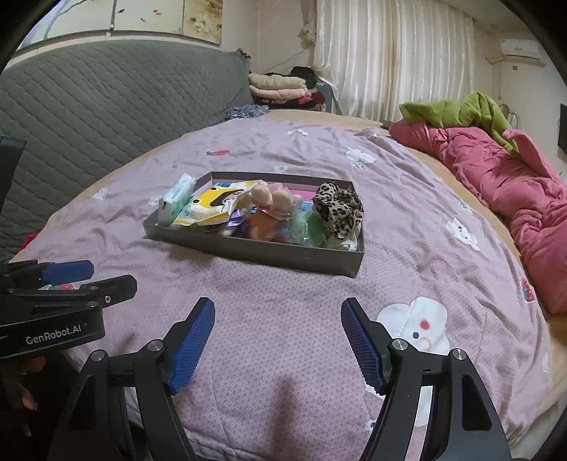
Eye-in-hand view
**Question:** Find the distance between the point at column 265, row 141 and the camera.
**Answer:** about 663 millimetres

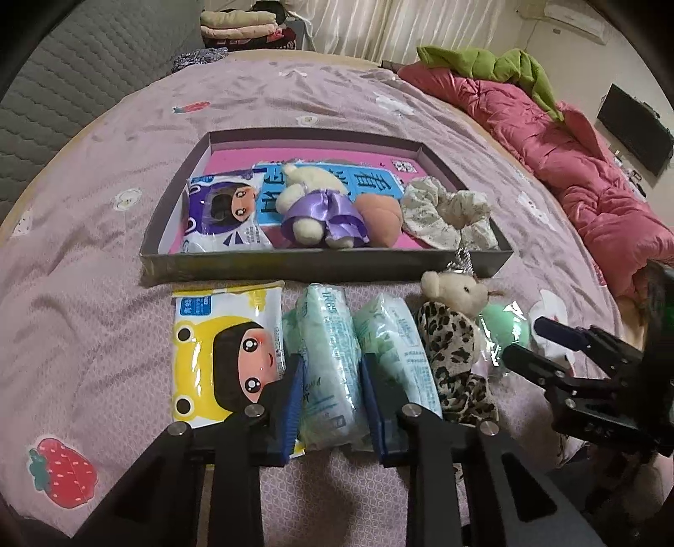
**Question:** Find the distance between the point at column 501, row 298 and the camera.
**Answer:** about 202 millimetres

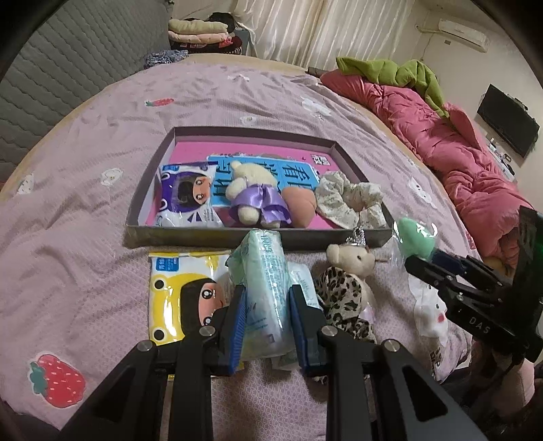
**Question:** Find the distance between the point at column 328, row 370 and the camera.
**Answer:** about 61 millimetres

